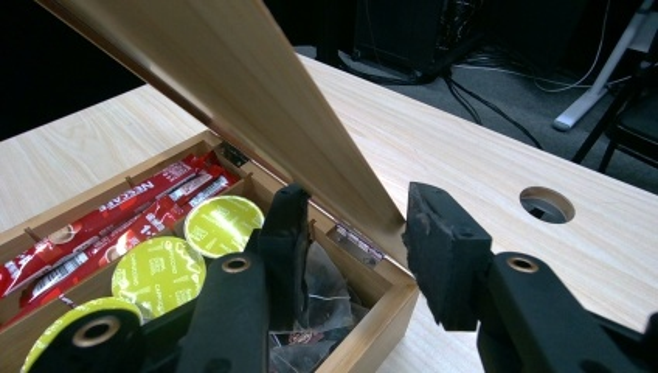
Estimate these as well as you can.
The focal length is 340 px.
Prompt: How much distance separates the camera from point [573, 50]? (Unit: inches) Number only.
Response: 67.9

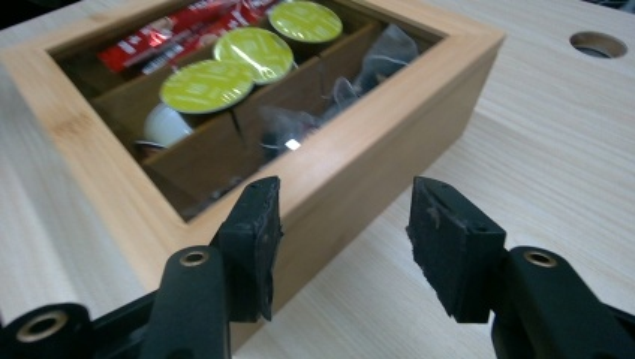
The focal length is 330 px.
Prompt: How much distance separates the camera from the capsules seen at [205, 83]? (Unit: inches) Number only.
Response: 7.4

